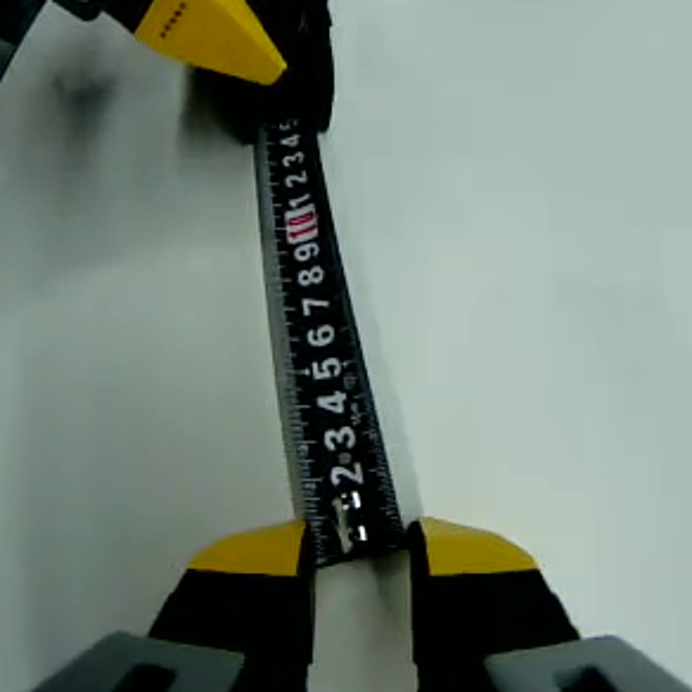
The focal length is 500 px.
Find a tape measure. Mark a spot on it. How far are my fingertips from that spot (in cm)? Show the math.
Where the fingertips would meet: pixel (380, 515), depth ≈ 12.5 cm
Tape measure: pixel (335, 441), depth ≈ 12.4 cm
Forward = object depth - fingertip depth = 12.4 - 12.5 = -0.1 cm
Right of the fingertips ≈ -1.2 cm
Down from the fingertips ≈ -2.2 cm
Straight-line distance = sqrt(forward^2 + right^2 + down^2) = sqrt((-0.1)^2 + (-1.2)^2 + (-2.2)^2) = 2.5 cm
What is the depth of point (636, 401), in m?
0.141
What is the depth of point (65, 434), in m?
0.139
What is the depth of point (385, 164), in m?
0.187
